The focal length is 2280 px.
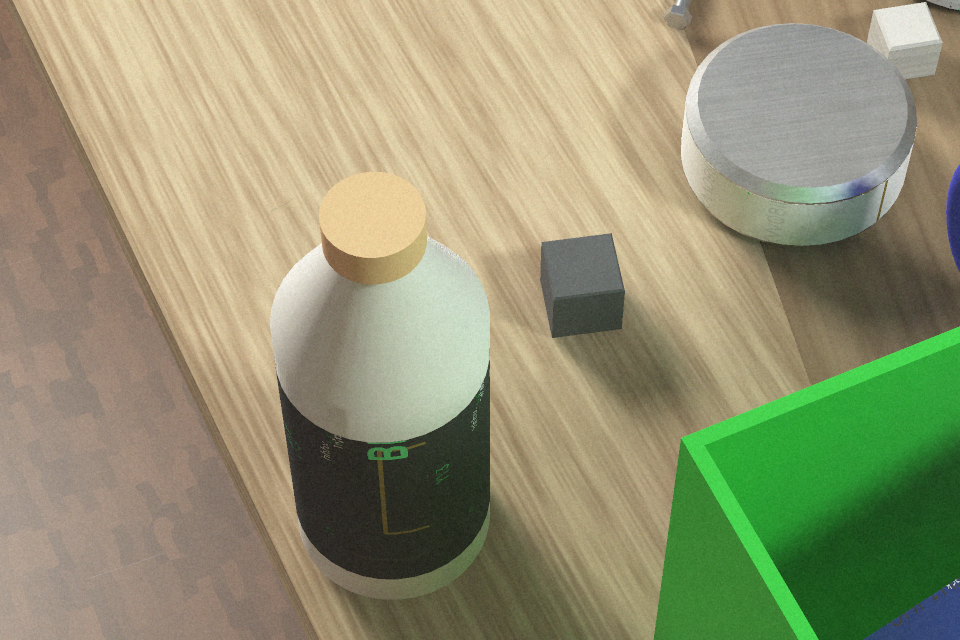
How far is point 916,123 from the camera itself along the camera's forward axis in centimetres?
83.7

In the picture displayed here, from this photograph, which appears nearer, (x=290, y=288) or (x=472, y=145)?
(x=290, y=288)

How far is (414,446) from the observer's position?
68.4 centimetres

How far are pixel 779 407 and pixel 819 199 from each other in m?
0.280

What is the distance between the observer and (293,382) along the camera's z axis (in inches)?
26.50

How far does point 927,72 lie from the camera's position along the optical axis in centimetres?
88.6

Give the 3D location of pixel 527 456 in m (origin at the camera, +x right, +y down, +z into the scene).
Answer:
(0.017, 0.048, 0.796)

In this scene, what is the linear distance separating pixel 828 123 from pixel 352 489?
9.59 inches

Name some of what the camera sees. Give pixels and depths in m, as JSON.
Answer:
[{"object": "can", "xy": [797, 134], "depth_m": 0.829}, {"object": "cube", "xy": [582, 285], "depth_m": 0.805}]

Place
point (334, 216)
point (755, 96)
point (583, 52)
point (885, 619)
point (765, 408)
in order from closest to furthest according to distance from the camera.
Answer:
point (765, 408), point (334, 216), point (885, 619), point (755, 96), point (583, 52)

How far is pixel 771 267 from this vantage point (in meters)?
0.840

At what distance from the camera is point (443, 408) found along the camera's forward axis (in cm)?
67.5

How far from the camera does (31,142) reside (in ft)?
6.403

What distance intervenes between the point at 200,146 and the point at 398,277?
0.251 metres

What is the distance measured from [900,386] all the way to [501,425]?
0.848 feet

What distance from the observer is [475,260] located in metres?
0.842

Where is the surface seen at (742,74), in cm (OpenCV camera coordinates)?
(9.7, -9.1, 84.5)

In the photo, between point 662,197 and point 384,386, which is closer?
point 384,386
